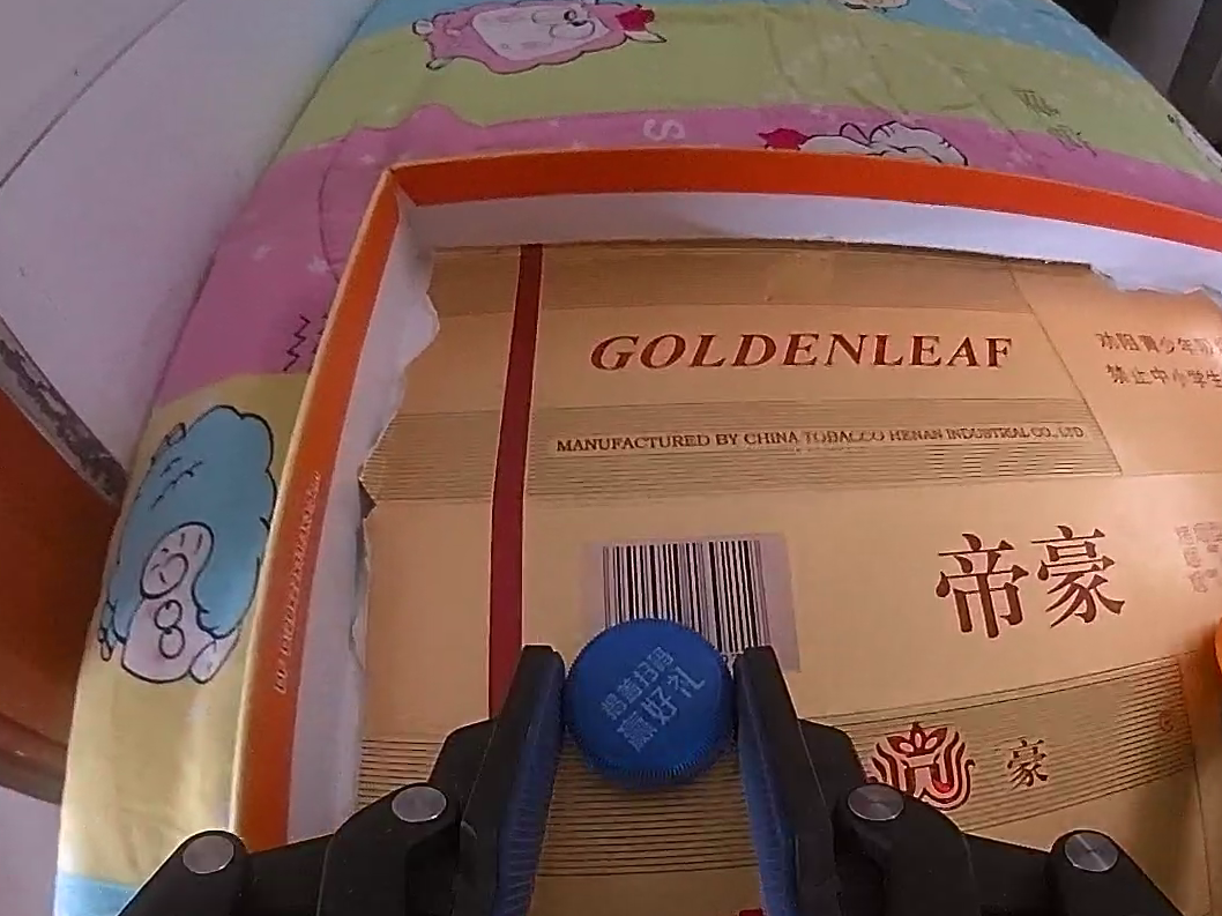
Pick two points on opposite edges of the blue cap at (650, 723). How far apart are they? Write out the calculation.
True span ≈ 2.9 cm
Endpoints: (650, 618), (650, 788)
Apparent span = 788 - 618 = 170 px
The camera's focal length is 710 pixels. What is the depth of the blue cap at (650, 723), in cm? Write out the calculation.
Depth = focal length * true span / apparent span = 710 * 2.9 / 170 = 12.1 cm
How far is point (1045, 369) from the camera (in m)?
0.176
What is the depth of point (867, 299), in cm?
18.6
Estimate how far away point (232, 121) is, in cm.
22.9
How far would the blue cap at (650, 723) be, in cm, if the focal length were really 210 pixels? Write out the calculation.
Depth = focal length * true span / apparent span = 210 * 2.9 / 170 = 3.6 cm
